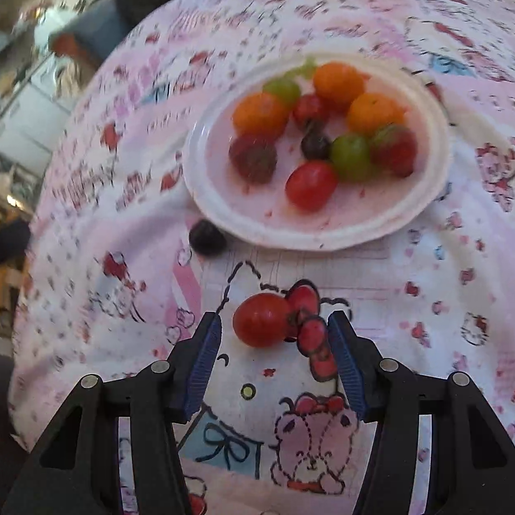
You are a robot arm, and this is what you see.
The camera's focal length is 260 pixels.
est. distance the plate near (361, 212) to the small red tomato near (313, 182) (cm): 3
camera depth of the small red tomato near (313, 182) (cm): 15
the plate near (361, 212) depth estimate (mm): 150
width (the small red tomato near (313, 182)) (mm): 28
